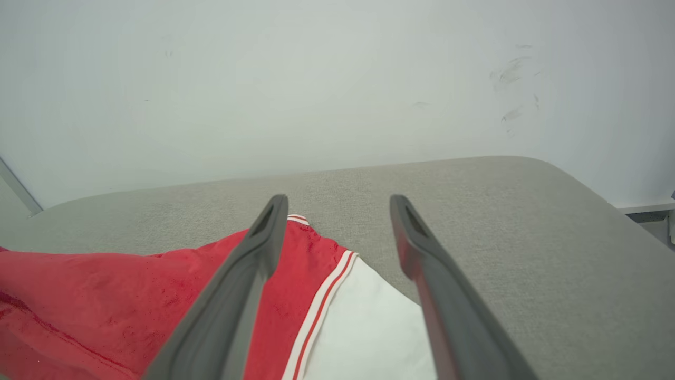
(1) Point (401, 342) vs point (434, 101): is the first one farther from the camera? (Y/N)
Solution: N
(2) Point (560, 191) vs point (341, 85): is the first one farther from the camera? (Y/N)
Solution: N
(3) Point (117, 207) vs point (562, 293): is the first one farther from the camera? (Y/N)
Solution: Y
(4) If I'm looking through this camera, how far away is point (582, 48)? Measure in centimeters.
Solution: It's about 49.7 cm away.
(5) Distance from point (582, 48) to point (401, 342)? Measure in centimeters.
Solution: 68.0 cm or so.
(6) how far between point (434, 101) and point (117, 207)
Measure in centimeters.
Solution: Just about 68.4 cm.
